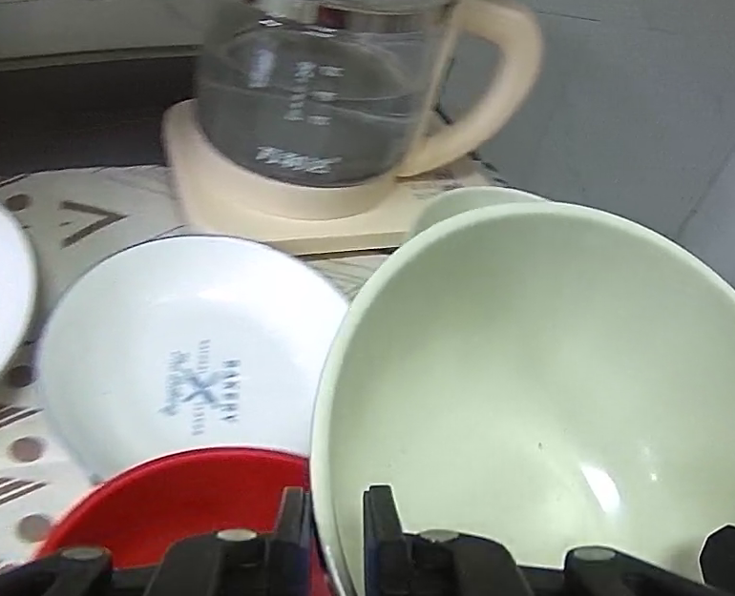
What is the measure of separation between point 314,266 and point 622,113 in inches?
19.83

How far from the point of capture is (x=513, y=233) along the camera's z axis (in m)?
0.195

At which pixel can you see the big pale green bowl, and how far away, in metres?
[577, 385], 0.215 metres

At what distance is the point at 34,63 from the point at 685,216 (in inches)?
35.64

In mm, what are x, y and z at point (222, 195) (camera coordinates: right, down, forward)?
(-87, -63, 424)

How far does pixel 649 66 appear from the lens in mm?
719

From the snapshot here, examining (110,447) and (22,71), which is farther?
(22,71)

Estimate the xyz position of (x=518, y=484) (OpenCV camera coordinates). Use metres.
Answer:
(0.047, 0.057, 0.210)

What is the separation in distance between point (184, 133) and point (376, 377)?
33.4 cm

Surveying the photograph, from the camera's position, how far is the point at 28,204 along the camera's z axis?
41.1 centimetres

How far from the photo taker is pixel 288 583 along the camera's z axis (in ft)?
0.337

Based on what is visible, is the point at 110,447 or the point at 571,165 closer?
the point at 110,447

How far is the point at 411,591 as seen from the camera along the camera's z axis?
102 millimetres

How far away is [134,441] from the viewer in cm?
32.6

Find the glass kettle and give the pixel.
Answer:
(340,80)

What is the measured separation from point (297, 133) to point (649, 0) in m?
0.472

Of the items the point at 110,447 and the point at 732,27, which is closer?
the point at 110,447

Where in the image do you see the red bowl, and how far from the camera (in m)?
(178, 509), 0.252 m

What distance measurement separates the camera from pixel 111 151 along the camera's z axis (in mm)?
460

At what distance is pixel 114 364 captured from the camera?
1.142 ft
